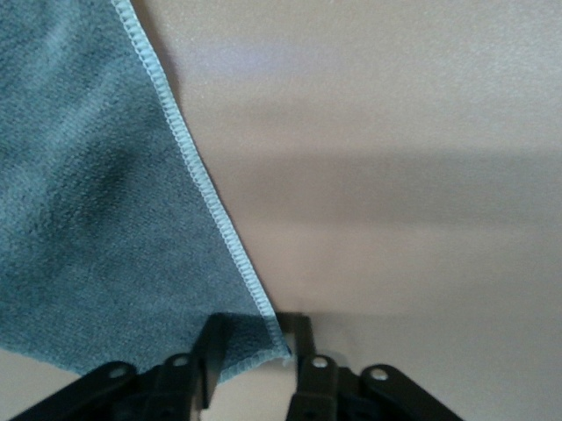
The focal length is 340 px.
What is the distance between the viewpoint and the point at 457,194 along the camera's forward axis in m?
0.137

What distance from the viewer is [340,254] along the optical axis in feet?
0.479

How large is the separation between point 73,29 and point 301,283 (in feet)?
0.439

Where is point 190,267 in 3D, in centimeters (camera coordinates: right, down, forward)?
(-4.1, 2.4, 15.0)

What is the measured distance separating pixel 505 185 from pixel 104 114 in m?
0.162

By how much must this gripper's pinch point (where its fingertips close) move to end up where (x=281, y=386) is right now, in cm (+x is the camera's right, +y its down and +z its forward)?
(1.0, 2.6, 0.2)

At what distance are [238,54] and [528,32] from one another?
10.5cm

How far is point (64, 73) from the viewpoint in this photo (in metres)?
0.130

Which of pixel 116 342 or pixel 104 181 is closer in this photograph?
pixel 104 181

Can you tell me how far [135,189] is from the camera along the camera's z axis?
0.141 m

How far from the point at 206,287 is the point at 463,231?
0.113m

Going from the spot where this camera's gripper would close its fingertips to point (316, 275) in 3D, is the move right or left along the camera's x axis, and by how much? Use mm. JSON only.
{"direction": "right", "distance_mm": 25}

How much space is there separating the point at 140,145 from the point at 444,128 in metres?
0.120

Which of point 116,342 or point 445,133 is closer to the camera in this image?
point 445,133

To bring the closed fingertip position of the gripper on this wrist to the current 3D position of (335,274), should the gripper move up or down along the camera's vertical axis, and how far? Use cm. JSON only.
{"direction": "up", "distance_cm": 3.2}

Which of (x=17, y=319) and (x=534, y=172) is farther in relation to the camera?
(x=17, y=319)

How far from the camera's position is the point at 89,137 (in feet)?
0.442

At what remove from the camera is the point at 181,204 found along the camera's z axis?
14.2 centimetres

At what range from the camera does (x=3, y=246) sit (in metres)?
0.142

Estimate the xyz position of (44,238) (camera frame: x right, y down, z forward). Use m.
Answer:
(-0.101, 0.011, 0.142)

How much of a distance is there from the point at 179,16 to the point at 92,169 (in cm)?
6.8

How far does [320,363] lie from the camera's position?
4.53 inches

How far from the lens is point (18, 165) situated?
13.9 centimetres

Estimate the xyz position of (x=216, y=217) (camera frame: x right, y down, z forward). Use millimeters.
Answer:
(-28, 2, 143)

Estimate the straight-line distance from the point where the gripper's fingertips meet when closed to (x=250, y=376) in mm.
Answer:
21
